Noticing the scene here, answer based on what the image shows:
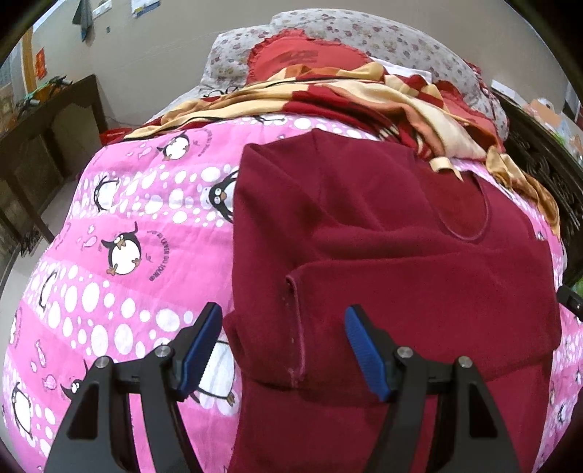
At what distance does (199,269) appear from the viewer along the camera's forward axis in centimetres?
16.4

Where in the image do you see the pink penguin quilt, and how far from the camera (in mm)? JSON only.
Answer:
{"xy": [121, 233], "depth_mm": 170}

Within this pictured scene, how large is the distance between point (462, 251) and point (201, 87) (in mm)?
933

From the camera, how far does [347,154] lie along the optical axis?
0.180 m

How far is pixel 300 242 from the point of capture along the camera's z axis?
0.480 ft

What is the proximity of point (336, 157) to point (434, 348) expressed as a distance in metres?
0.169

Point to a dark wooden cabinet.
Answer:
(56,151)

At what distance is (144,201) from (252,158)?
124 millimetres

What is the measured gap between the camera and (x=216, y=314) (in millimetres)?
108

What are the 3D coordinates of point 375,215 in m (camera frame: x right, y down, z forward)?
(0.075, -0.027, 0.167)

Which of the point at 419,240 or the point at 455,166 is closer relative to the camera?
the point at 419,240

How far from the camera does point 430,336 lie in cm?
11.9

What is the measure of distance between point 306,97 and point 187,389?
0.988 feet

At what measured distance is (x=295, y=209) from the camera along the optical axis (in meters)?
0.152

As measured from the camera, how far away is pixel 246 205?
0.153 m

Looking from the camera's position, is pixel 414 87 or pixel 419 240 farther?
pixel 414 87

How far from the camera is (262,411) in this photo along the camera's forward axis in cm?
10.7

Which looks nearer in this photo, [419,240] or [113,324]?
[113,324]

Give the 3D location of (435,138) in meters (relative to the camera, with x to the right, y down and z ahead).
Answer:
(0.187, -0.134, 0.199)
